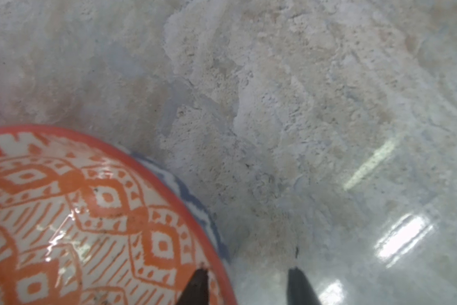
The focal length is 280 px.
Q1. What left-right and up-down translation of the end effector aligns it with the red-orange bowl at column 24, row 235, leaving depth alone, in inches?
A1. 3.7 to the left and 0.0 up

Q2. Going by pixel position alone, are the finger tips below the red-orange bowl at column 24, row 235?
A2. yes

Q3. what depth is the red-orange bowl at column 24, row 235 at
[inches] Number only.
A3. 4.4

